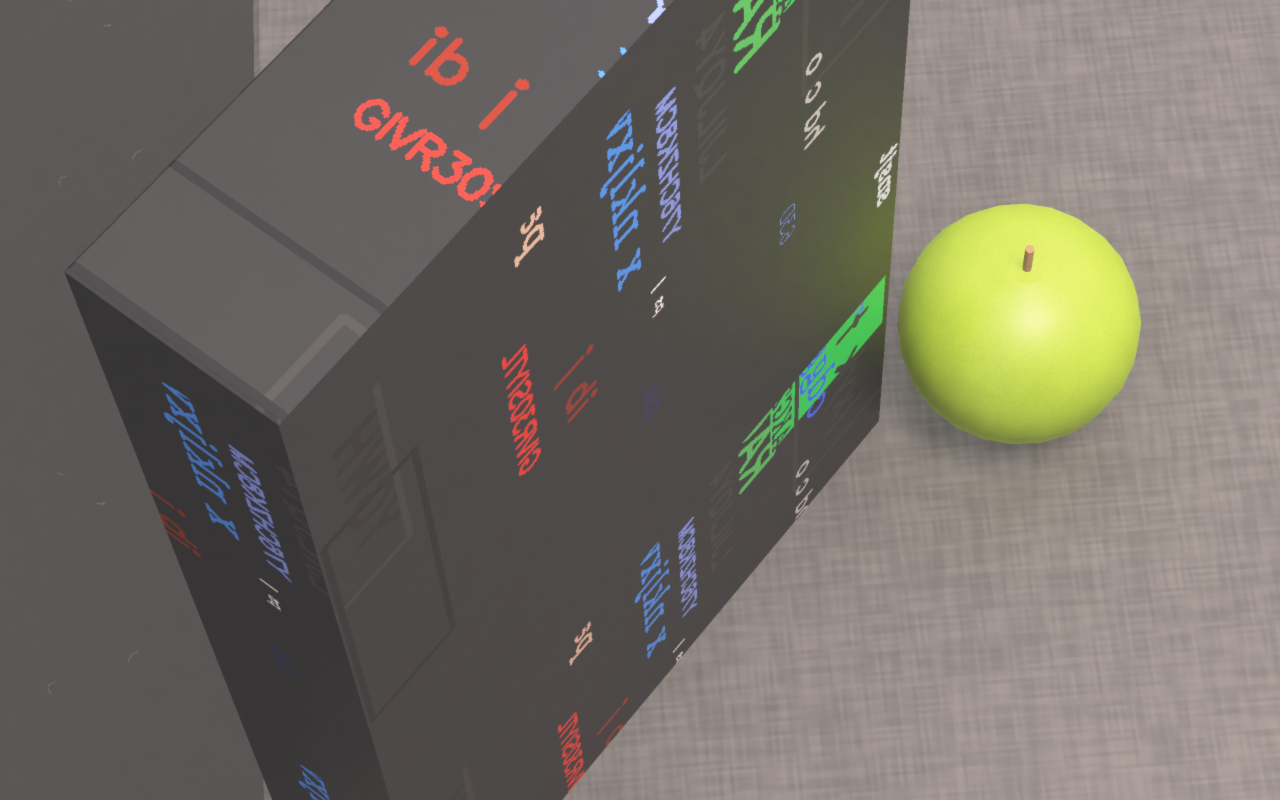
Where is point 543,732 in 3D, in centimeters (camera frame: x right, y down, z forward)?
(-2.4, 8.3, 77.7)

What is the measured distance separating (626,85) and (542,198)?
2.7 centimetres

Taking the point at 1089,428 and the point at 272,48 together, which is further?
the point at 272,48

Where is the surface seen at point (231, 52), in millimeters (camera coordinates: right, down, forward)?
(-235, -200, 1784)

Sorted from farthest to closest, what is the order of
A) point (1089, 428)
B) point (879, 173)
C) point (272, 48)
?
point (272, 48) > point (1089, 428) > point (879, 173)

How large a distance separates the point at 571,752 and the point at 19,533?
89.4 centimetres

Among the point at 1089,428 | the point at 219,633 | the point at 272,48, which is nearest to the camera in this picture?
the point at 219,633

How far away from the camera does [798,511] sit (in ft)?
2.818

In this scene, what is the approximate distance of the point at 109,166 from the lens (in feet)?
5.745

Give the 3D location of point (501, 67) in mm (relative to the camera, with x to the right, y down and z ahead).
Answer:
(-26, -62, 576)

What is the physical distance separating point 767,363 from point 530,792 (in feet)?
0.428

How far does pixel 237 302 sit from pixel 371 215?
0.096 feet

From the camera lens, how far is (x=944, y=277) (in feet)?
2.736

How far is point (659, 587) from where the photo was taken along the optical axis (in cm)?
79.0

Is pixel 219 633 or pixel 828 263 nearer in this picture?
pixel 219 633

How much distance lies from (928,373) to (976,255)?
0.035 meters

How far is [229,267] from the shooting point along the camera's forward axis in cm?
55.8

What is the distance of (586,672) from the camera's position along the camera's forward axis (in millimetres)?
779

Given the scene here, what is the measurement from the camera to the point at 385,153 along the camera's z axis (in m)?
0.568

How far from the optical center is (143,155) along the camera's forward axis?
175.4 cm

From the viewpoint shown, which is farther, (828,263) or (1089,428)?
(1089,428)

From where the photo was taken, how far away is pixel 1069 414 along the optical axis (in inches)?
32.91

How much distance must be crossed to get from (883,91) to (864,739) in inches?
7.87
